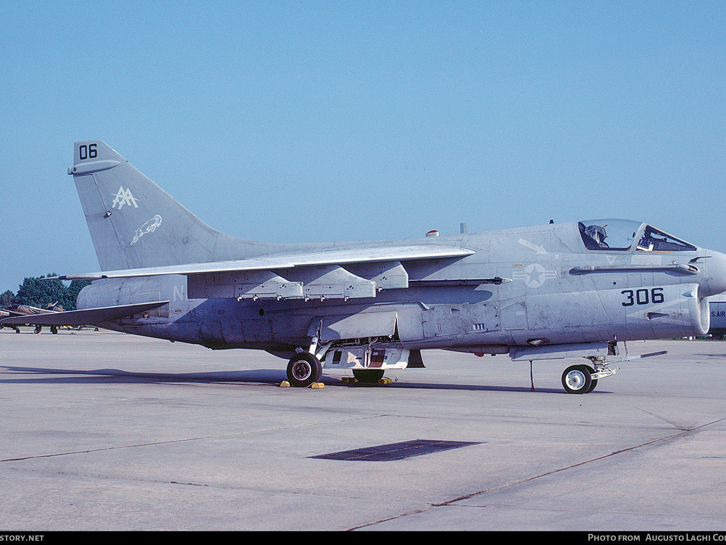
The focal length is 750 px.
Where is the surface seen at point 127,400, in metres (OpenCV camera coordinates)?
(-3.95, 2.15, 12.57)

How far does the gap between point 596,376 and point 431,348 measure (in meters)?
3.38

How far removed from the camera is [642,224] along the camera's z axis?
14372 mm

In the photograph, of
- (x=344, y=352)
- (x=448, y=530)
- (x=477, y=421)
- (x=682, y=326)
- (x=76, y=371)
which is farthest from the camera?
(x=76, y=371)

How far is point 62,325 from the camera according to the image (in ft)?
57.9

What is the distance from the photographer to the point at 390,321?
1560cm

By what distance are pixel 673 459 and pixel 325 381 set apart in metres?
12.0

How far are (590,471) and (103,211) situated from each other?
15.1 m

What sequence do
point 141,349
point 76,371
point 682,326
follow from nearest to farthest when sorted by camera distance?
point 682,326, point 76,371, point 141,349

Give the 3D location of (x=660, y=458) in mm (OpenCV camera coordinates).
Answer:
(2790, 1740, 6990)

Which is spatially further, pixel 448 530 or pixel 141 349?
pixel 141 349

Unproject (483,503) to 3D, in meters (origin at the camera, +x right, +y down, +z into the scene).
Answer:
(0.83, 1.60, 5.15)

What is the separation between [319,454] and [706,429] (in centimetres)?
496

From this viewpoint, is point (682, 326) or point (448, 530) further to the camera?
point (682, 326)

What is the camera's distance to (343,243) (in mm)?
17238

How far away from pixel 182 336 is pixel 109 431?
8.79 meters

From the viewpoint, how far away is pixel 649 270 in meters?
14.0

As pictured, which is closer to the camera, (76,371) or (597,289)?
(597,289)

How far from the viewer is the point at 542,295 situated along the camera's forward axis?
14551mm

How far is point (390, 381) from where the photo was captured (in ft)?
57.0

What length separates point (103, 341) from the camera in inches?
1892

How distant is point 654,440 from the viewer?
823cm

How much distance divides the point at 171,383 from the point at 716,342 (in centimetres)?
5003
